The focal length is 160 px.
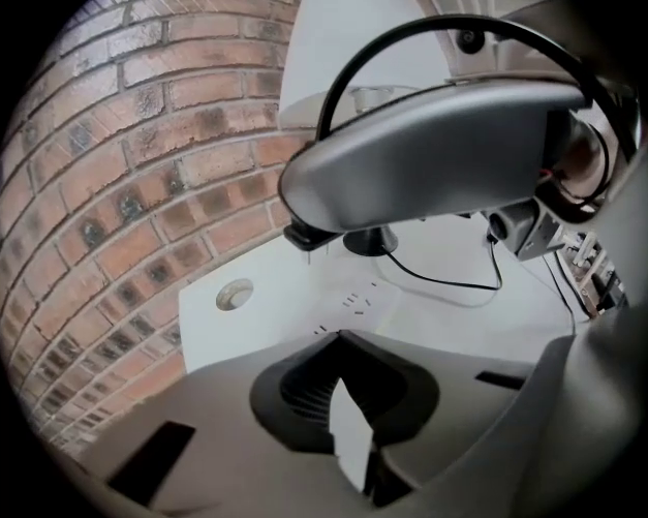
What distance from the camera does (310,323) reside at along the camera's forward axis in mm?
159

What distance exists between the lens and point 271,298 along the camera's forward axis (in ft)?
0.630

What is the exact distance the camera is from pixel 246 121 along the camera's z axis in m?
0.186

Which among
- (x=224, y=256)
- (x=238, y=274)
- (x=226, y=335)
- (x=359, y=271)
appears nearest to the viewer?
(x=226, y=335)

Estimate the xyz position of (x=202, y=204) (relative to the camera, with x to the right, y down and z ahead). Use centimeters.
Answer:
(-19.0, -8.3, 20.2)

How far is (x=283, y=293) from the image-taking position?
0.646 ft

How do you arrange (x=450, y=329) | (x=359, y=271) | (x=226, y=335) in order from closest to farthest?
(x=450, y=329) → (x=226, y=335) → (x=359, y=271)

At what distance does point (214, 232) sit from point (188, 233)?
42 millimetres

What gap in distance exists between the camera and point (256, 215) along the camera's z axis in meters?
0.274

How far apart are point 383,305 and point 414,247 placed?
0.434 feet

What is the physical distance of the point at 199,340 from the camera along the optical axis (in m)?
0.146

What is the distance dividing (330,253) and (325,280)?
6.0cm

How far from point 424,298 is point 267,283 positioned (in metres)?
0.205

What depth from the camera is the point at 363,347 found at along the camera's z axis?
6.3cm

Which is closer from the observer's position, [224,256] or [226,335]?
[226,335]

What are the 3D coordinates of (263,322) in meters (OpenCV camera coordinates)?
(-0.069, 0.071, 0.166)

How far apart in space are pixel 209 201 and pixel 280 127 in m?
0.176

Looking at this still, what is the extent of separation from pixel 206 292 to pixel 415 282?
0.994ft

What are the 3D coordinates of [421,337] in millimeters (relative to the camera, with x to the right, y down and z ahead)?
(94, 78, 128)

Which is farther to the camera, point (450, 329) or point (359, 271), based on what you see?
point (359, 271)

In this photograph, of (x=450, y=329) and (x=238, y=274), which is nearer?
(x=450, y=329)

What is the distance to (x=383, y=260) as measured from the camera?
0.223 meters

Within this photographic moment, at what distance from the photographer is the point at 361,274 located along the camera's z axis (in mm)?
207
